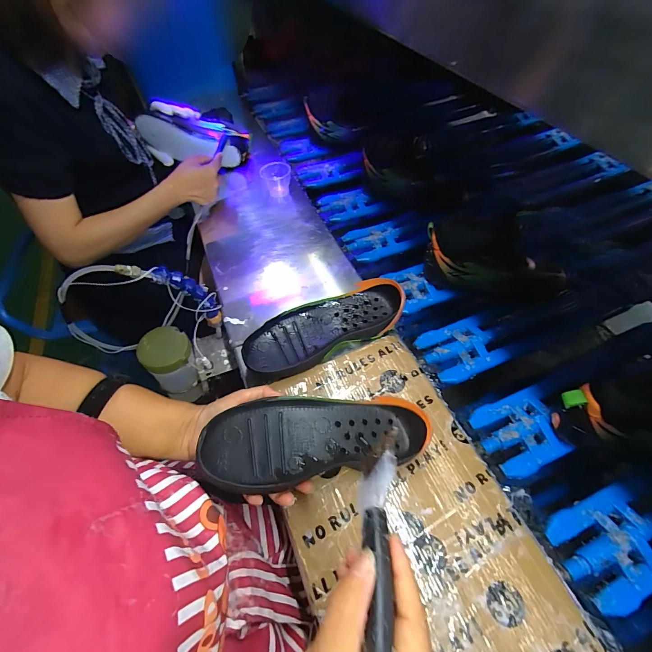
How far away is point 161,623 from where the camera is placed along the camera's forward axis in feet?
0.59

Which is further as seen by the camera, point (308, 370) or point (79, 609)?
point (308, 370)

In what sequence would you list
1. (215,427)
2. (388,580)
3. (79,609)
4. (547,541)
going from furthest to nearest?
(547,541)
(215,427)
(388,580)
(79,609)

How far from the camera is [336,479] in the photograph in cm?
39.0

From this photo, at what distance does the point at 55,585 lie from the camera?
0.16 metres

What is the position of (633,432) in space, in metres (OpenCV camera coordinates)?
(0.345, 0.119, 0.375)

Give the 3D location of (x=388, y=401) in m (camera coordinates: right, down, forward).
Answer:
(0.075, 0.090, 0.399)

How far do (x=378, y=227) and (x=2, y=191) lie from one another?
634mm

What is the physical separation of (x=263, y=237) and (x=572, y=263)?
57.9cm

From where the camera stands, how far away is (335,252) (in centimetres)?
61.1

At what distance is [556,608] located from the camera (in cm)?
31.4

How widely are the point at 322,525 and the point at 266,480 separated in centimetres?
9.8

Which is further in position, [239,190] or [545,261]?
[239,190]

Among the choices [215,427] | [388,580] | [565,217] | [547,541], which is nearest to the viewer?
[388,580]

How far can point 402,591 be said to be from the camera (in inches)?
7.19

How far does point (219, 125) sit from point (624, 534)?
964mm

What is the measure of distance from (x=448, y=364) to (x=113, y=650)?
46.5 cm

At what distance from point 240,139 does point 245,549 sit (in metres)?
0.79

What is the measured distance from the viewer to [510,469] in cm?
42.5

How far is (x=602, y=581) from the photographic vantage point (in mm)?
362

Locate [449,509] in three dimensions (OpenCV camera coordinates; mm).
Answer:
(136, 201, 366)

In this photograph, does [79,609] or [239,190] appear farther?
[239,190]

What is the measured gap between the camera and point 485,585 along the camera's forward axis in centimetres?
32.7
